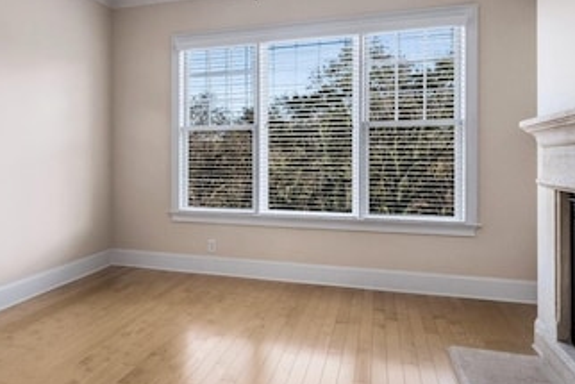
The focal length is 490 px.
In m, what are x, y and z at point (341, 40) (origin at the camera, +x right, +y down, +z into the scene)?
(0.49, -1.46, 4.68)

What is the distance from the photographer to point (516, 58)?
436 cm

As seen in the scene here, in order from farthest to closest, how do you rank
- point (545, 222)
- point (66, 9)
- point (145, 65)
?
point (145, 65)
point (66, 9)
point (545, 222)

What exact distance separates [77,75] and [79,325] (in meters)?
2.47

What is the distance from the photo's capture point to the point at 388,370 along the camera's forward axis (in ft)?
9.78

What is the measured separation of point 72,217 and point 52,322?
1.36 meters

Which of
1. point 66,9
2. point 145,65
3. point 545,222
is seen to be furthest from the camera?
point 145,65

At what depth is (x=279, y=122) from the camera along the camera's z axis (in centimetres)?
486

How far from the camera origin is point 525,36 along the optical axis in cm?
433

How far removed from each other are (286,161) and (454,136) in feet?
4.95

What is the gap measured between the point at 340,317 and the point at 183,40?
123 inches

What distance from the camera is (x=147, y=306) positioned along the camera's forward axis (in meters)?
3.88

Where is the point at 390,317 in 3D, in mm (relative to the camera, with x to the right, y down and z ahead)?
(739, 936, 3948)

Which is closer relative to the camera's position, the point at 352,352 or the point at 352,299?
the point at 352,352

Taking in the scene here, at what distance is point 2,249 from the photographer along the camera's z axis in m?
3.57

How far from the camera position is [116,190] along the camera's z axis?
517 cm

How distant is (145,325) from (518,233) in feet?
10.3

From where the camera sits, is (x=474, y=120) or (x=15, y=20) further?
(x=474, y=120)

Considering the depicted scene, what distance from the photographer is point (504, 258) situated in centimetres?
450

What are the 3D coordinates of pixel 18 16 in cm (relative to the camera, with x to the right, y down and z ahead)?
(-222, -145, 362)

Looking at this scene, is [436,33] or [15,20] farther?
[436,33]

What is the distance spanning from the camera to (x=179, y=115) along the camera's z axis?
504 cm

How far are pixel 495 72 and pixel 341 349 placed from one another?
2.70 metres
